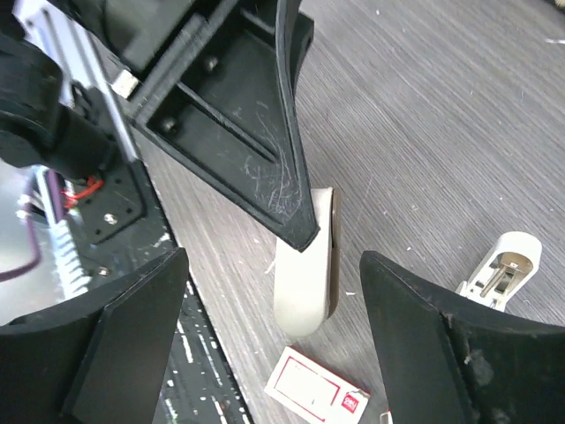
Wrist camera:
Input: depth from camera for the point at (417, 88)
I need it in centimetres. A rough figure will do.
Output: 31 cm.
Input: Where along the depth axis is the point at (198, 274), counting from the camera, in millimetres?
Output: 316 mm.
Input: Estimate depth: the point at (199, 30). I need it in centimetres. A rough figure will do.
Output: 13 cm.
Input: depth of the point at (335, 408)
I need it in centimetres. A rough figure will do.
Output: 24 cm.
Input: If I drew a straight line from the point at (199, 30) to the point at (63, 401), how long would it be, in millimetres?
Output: 124 mm.
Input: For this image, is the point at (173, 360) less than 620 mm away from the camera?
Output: Yes.
